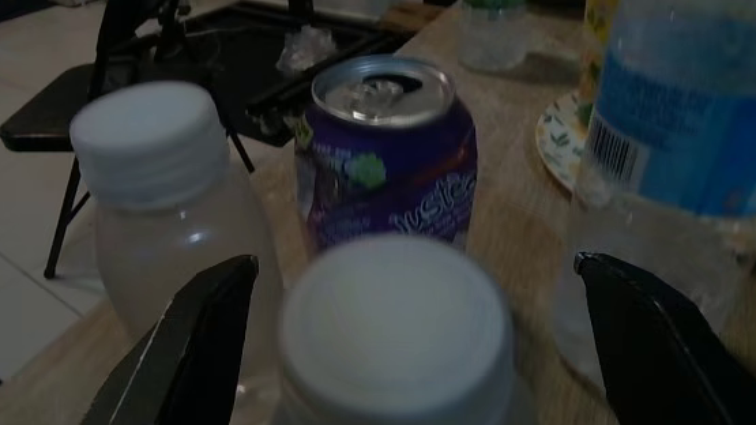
How wide must the gripper open to fit around the white cap at pixel x=150, y=145 in mm?
=> Approx. 36mm
The white cap at pixel x=150, y=145 — depth in mm?
=> Approx. 132mm
